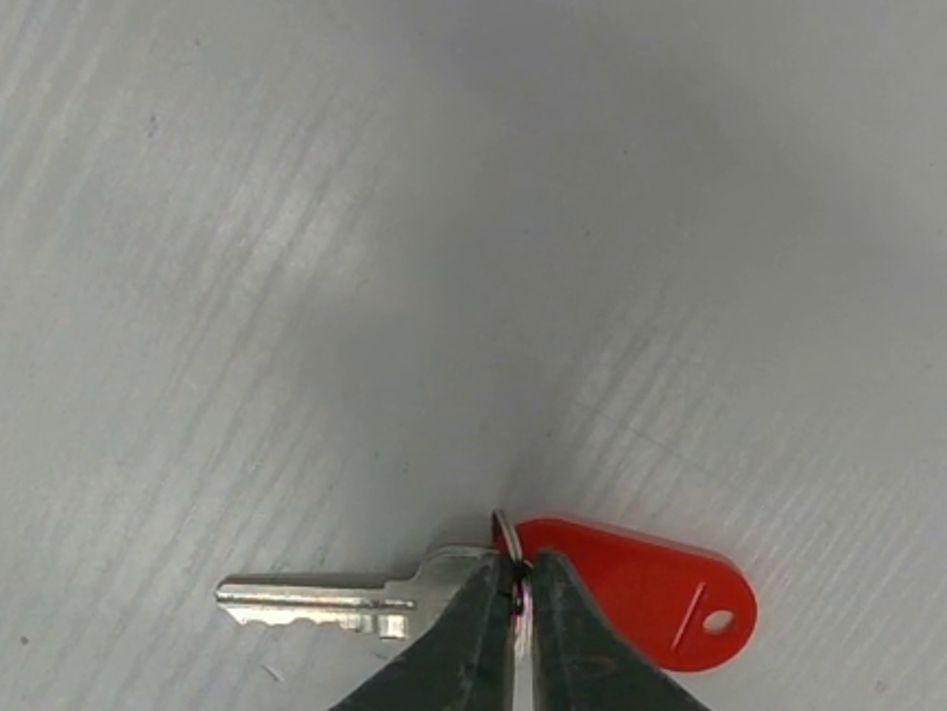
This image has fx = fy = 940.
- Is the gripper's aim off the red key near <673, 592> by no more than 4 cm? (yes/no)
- yes
